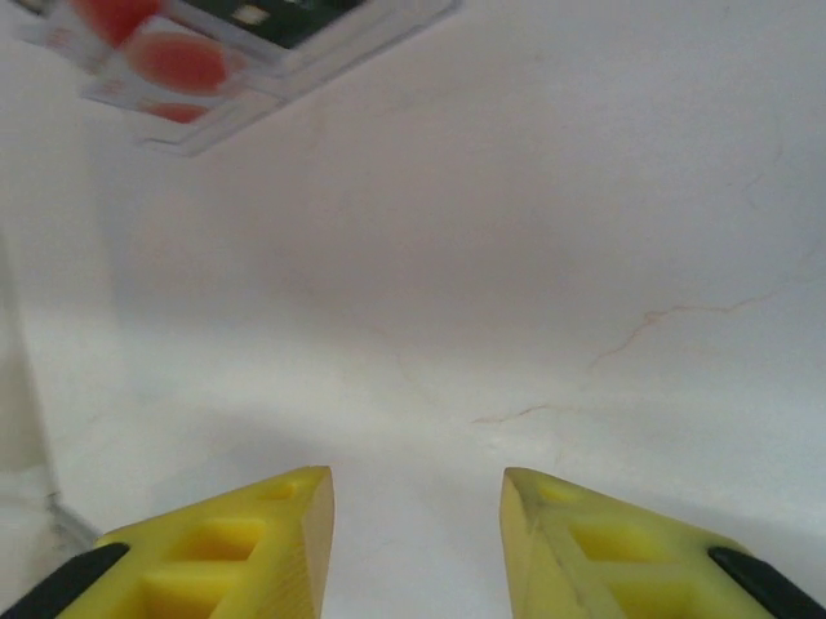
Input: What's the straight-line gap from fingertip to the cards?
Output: 9.0 inches
